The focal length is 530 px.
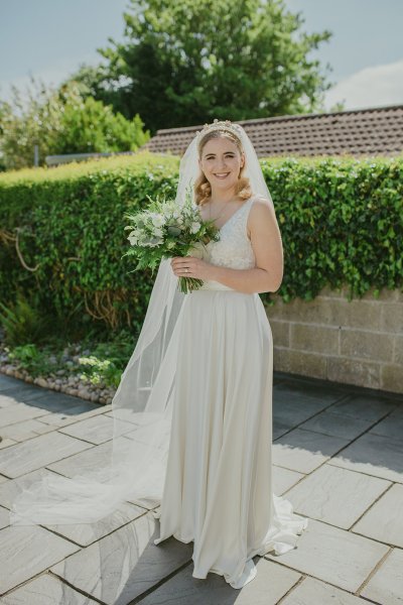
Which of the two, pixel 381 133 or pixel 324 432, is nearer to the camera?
pixel 324 432

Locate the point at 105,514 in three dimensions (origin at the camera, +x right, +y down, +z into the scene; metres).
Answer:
(-0.58, 1.29, 3.23)

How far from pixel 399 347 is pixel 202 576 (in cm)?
358

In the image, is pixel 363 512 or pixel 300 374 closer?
pixel 363 512

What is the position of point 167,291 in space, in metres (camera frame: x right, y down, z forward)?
(-0.21, -0.07, 3.37)

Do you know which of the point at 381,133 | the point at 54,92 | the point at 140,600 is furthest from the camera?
the point at 54,92

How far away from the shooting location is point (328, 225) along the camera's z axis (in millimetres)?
5500

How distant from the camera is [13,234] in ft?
26.5

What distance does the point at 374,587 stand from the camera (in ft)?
8.41

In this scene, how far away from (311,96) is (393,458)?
31.7m

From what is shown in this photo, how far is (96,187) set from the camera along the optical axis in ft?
22.8

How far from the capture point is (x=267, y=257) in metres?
2.68

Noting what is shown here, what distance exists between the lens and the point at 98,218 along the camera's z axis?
6949mm

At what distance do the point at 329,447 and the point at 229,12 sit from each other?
32797mm

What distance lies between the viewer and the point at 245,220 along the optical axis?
2.69 m

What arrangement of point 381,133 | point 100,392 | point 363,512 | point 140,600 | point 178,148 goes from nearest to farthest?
point 140,600 → point 363,512 → point 100,392 → point 381,133 → point 178,148

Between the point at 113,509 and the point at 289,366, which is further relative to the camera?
the point at 289,366

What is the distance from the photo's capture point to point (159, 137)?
52.2 feet

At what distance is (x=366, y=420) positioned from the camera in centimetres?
476

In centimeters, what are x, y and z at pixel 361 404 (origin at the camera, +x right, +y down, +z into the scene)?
(155, 99, 518)

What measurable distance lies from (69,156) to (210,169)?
1798cm

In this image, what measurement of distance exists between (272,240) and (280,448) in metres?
2.17

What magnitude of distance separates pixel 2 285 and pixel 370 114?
8.96 m
